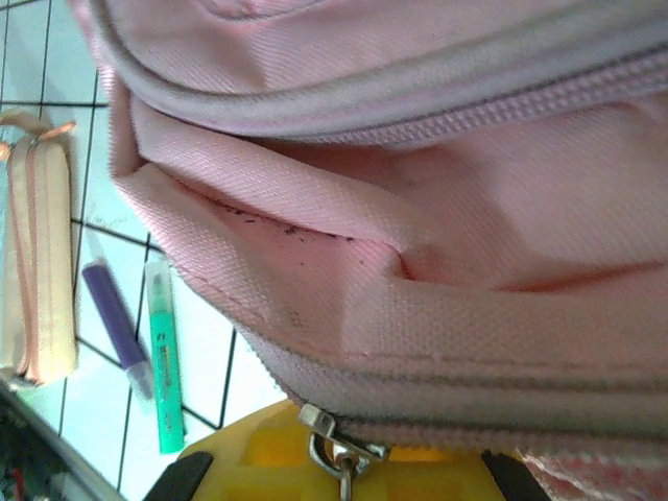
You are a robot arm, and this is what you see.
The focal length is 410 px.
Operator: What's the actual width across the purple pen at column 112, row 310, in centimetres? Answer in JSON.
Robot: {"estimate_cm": 1.8}
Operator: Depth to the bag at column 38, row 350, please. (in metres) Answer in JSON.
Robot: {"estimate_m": 0.338}
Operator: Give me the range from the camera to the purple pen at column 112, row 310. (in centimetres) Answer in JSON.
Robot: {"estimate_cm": 31.4}
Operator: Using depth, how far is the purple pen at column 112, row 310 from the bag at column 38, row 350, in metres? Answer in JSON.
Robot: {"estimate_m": 0.087}
